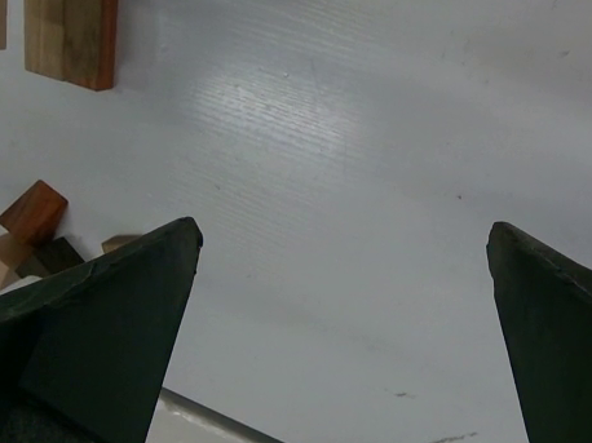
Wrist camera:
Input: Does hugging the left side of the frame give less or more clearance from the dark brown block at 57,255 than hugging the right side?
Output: Less.
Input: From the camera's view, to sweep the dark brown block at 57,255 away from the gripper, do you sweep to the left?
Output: Yes.
